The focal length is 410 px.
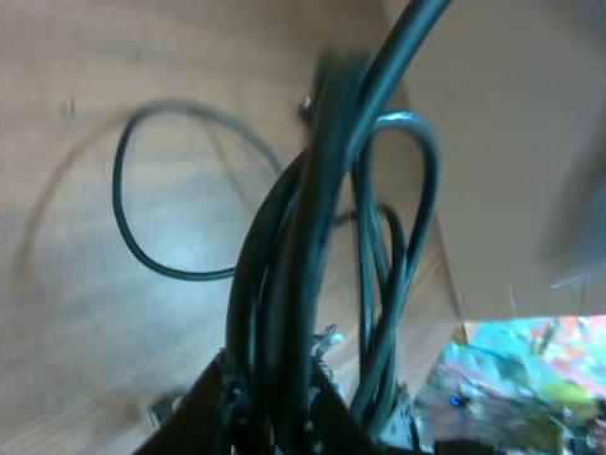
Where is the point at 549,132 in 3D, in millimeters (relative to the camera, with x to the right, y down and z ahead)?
(450, -175, 785)

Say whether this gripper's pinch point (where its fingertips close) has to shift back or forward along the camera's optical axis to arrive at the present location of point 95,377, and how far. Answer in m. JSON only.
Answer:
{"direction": "forward", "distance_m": 0.162}

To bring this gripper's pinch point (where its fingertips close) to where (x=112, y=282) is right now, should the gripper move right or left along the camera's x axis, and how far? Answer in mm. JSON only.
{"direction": "left", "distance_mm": 125}

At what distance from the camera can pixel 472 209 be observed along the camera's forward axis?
88.0cm

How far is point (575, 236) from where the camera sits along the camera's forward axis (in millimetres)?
798

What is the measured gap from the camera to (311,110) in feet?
1.795

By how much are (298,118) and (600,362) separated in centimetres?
228.4

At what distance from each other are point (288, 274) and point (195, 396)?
0.028 metres

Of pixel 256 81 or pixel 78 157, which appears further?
pixel 256 81

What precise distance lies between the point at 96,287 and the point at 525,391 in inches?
100.90

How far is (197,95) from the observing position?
1.241 feet

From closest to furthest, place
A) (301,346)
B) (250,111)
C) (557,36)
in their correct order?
(301,346) → (250,111) → (557,36)

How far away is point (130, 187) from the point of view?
0.991ft

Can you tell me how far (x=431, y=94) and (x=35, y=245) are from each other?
818 millimetres

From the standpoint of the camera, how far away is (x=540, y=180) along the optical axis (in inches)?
31.76

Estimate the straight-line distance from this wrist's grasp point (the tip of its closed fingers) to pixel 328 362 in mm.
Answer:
410

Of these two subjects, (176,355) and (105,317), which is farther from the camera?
(176,355)

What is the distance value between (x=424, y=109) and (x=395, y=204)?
27.4 centimetres

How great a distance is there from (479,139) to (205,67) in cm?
63.6

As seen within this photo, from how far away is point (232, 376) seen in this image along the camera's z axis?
8.1 centimetres

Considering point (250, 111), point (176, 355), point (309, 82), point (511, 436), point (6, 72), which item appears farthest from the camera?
point (511, 436)

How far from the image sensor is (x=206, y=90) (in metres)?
0.389

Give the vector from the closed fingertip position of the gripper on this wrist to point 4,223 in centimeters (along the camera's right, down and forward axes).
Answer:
(-16.8, -3.7, 13.2)

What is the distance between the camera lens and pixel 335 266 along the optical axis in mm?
531

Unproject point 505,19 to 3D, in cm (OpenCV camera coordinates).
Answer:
(37.1, -38.2, 78.2)

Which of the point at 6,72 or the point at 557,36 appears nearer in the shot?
the point at 6,72

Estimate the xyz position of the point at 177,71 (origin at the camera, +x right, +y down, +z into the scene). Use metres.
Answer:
(-0.114, -0.141, 0.362)
